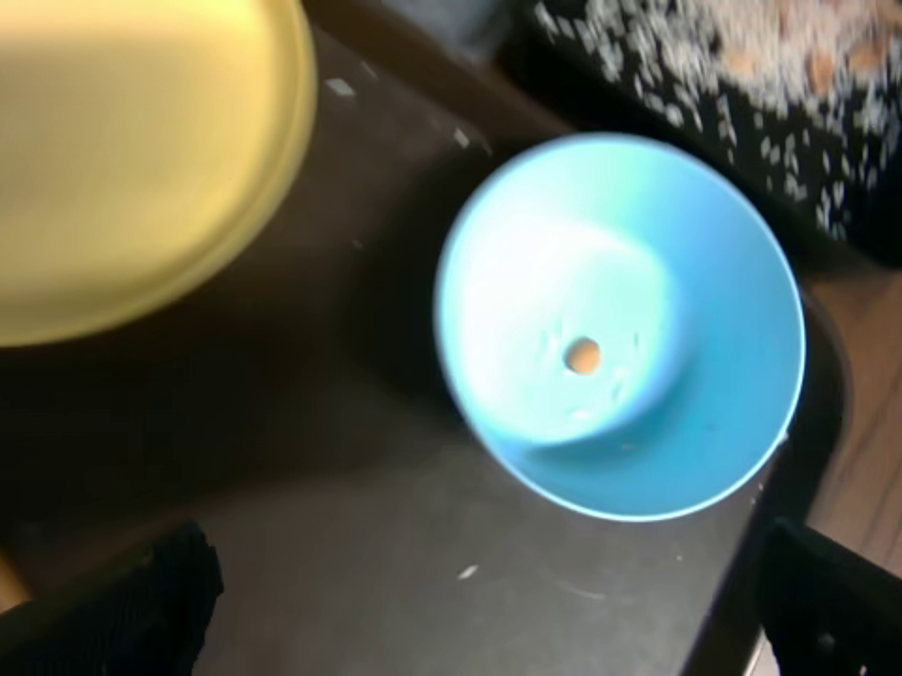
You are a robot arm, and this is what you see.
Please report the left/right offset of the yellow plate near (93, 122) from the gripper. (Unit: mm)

left: 128mm

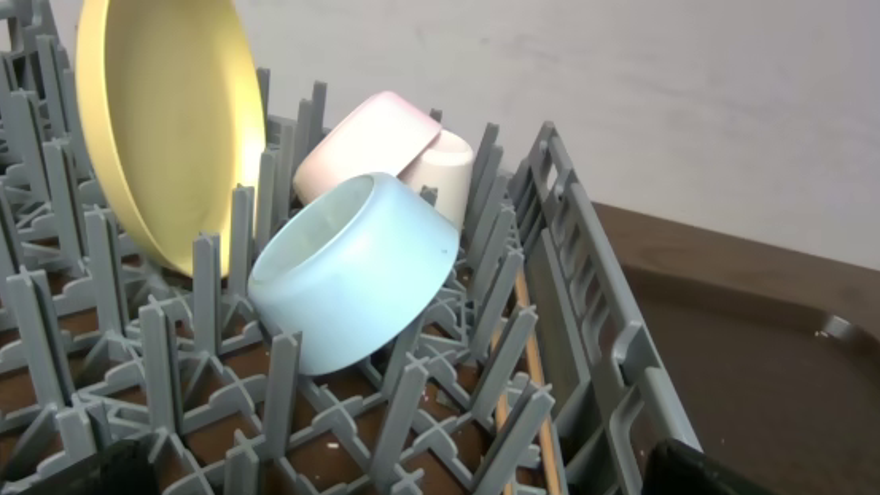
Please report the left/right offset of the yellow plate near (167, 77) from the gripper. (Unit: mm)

left: 128mm

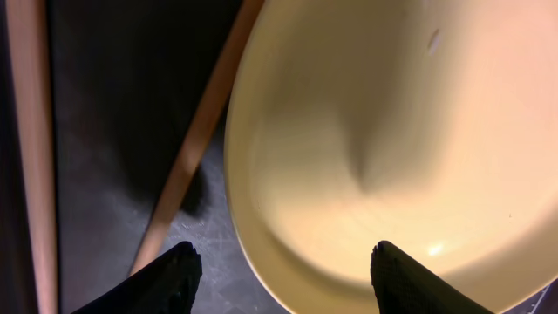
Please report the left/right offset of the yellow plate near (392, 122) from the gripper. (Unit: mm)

right: 43mm

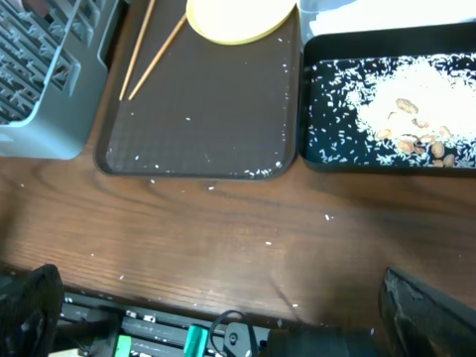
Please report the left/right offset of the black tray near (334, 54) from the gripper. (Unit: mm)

right: 158mm

